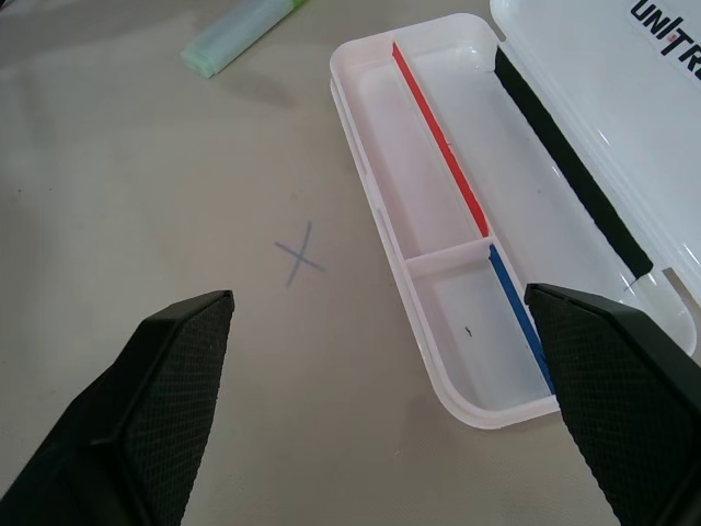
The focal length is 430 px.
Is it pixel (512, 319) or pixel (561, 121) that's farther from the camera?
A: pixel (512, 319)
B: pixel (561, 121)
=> B: pixel (561, 121)
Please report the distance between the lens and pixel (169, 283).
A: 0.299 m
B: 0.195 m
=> B: 0.195 m
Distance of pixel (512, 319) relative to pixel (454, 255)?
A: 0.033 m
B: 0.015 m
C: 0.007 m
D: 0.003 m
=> A: 0.033 m
